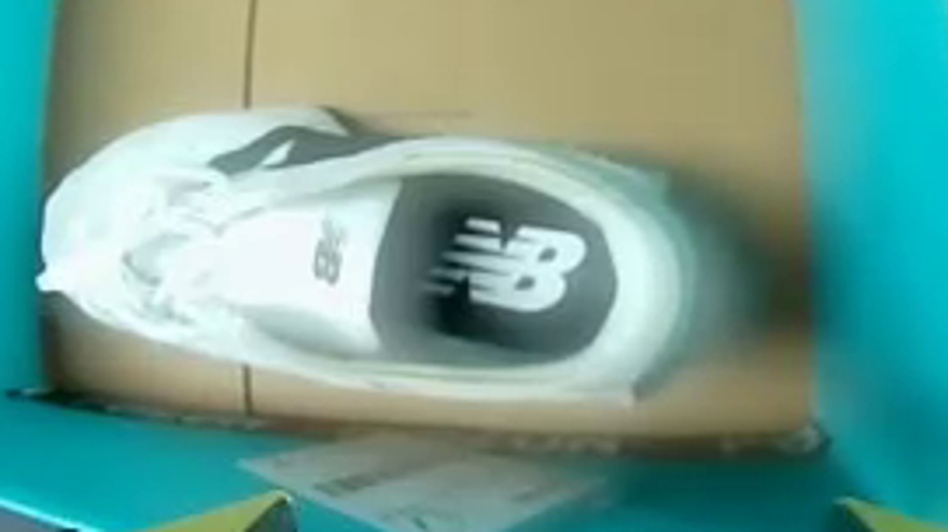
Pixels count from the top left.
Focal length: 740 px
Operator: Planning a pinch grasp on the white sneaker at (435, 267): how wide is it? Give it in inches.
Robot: Close to 3.1in.
